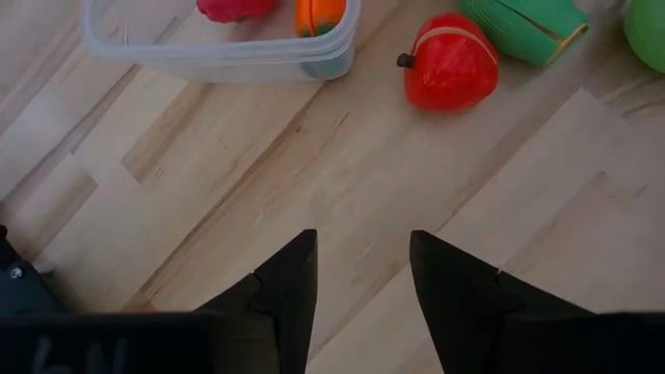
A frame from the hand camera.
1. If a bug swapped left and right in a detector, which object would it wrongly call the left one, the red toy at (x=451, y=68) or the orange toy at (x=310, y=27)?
the red toy
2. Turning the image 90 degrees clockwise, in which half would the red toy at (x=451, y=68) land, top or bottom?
bottom
